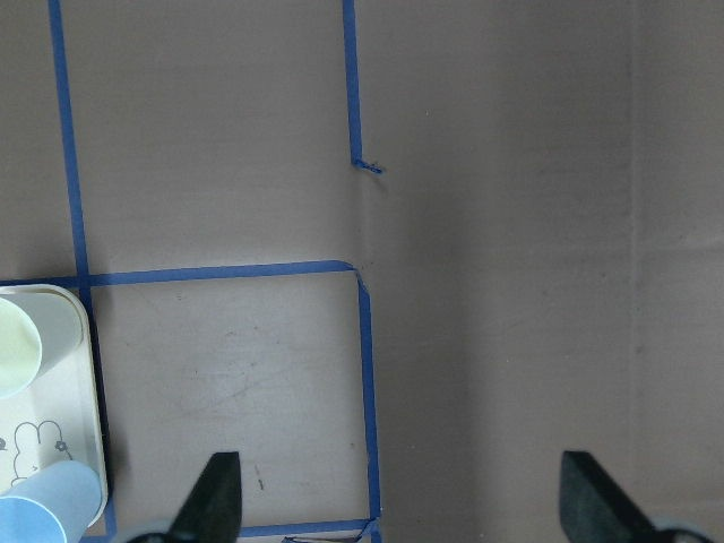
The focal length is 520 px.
Q1. Is the pale green cup located at (17, 345) at a distance of less than 41 inches from the tips of the gripper fingers?
A1. Yes.

